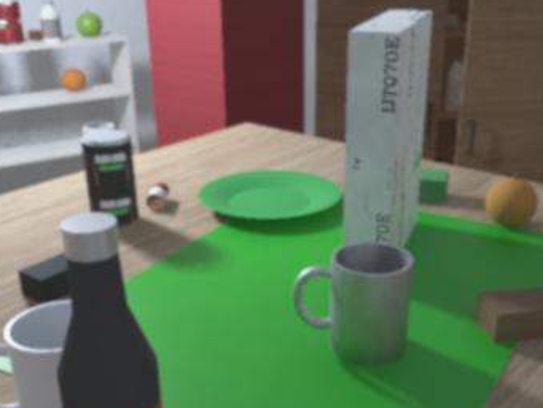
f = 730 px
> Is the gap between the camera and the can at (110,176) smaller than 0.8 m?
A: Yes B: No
B
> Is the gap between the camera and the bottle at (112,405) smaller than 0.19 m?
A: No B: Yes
A
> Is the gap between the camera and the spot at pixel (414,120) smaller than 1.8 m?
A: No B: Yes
B
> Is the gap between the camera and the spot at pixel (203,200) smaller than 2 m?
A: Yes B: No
A
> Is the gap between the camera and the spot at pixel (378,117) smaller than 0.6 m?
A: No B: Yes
A
